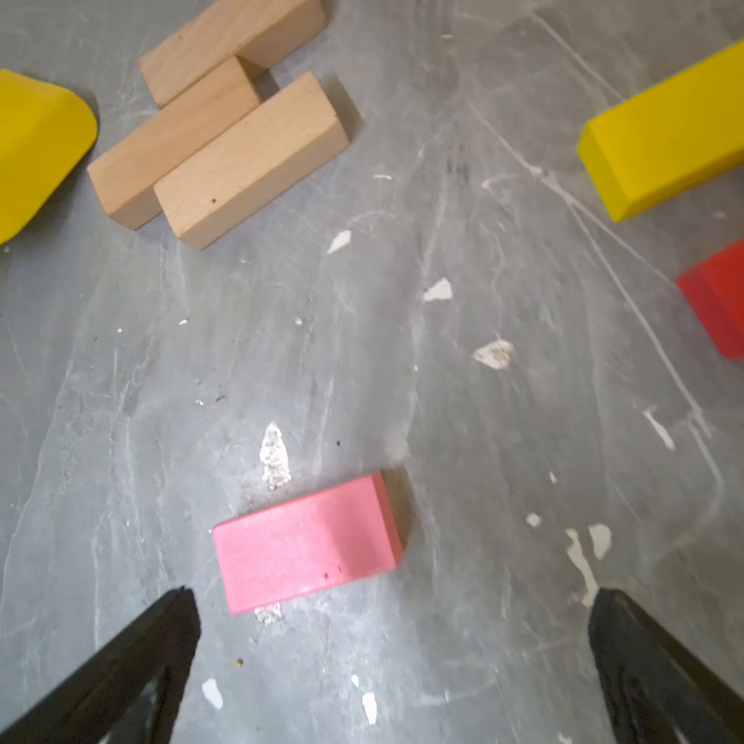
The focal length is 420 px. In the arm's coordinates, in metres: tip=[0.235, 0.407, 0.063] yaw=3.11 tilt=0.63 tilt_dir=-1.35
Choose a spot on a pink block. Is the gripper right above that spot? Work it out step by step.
Pink block: pixel (320, 540)
Spot straight below the gripper: (412, 553)
Error right in the image ≈ -0.028 m
Error up in the image ≈ 0.006 m
Image right, in the arm's axes = (cos(yaw), sin(yaw)) = (cos(3.11), sin(3.11)) = (-1.000, 0.032)
Image up, in the arm's axes = (-sin(yaw), cos(yaw)) = (-0.032, -1.000)
Move = error right × image right + error up × image up = -0.028 × (-1.000, 0.032) + 0.006 × (-0.032, -1.000) = (0.028, -0.007) m
Target = tip + move = (0.235, 0.407) + (0.028, -0.007) = (0.263, 0.400) m
Length of the move = √(0.028² + (-0.007)²) = 0.029 m
Lined up (within 0.02 m)? 0.029 ≥ 0.02, so no
